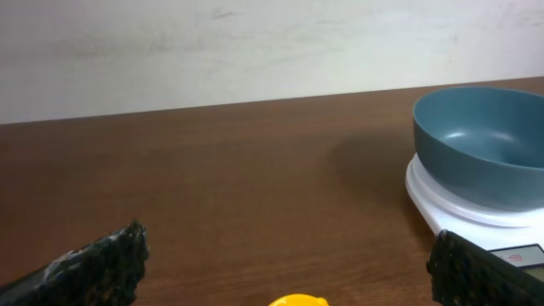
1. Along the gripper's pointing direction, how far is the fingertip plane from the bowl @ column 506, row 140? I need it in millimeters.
Approx. 253 mm.
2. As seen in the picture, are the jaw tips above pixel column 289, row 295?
Yes.
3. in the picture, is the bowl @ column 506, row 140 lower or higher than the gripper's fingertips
In the picture, the bowl @ column 506, row 140 appears higher than the gripper's fingertips.
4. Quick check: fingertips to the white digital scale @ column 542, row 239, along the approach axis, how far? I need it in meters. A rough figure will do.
0.13 m more.
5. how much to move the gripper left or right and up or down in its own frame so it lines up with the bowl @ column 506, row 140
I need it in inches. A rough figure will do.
To line the gripper up with the bowl @ column 506, row 140 in its own frame, it should move 10 in to the right and 4 in down.
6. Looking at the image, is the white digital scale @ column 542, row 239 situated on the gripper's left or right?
Right, that's it.
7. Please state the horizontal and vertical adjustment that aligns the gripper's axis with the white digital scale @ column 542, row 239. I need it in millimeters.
You'd move 223 mm to the right and 130 mm down.
